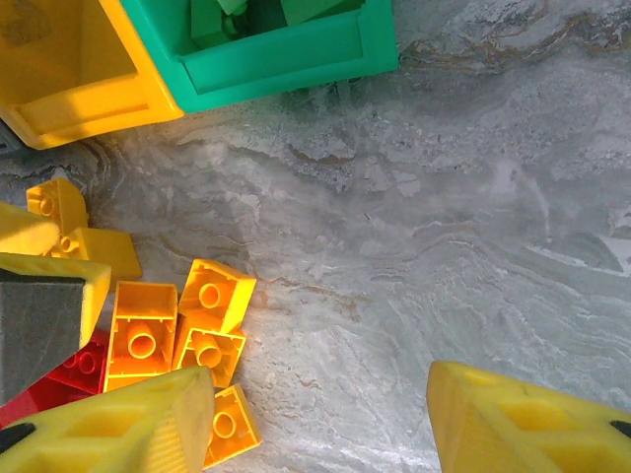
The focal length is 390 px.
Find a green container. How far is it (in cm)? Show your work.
Position in the image: (349, 44)
Endpoints: (151, 56), (397, 56)
Apparent span = 397 - 151 = 246 px
Actual span ≈ 12.2 cm
Distance from the camera = focal length * actual span / apparent span = 390 * 12.2 / 246 = 19.3 cm
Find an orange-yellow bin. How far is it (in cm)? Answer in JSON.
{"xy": [97, 49], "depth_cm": 27.9}
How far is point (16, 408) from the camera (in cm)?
23.7
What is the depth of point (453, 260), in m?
0.19
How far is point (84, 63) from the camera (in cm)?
28.2
